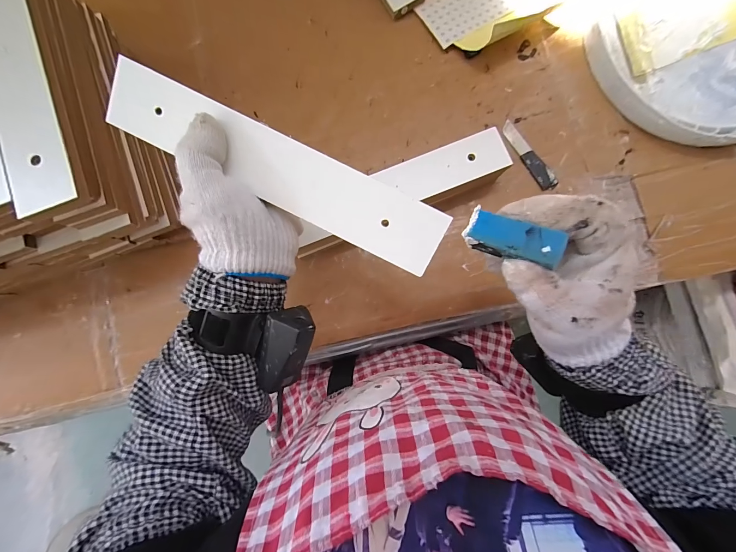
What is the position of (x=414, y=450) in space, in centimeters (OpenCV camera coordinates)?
(2.7, 10.0, 18.3)

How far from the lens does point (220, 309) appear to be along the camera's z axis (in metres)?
0.23

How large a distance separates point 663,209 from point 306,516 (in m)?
0.53

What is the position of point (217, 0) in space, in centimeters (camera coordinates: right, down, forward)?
(-21.7, -39.9, 46.1)

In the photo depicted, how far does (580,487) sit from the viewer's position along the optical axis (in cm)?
16.2

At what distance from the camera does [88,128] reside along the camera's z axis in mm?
295

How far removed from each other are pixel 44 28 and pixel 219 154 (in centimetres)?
22.4

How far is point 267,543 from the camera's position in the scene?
0.16m

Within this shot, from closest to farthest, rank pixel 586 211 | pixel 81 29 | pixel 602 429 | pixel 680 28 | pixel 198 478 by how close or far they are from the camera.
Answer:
pixel 586 211 → pixel 198 478 → pixel 602 429 → pixel 81 29 → pixel 680 28

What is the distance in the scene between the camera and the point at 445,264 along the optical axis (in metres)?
0.39

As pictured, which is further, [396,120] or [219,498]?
[396,120]

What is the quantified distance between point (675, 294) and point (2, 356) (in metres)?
1.32

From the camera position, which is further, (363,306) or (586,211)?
(363,306)

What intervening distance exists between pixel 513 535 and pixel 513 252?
154 millimetres

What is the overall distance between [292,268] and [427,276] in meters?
0.19

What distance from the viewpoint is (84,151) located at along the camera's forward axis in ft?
0.91

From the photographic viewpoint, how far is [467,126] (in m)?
0.42

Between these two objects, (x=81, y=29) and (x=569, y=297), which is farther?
(x=81, y=29)

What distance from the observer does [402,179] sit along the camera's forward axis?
1.205 feet

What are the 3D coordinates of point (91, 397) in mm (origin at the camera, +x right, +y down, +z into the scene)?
(-355, 155, 410)

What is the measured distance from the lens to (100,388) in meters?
0.41

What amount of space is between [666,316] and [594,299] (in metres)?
0.94

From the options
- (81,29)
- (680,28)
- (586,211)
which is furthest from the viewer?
(680,28)
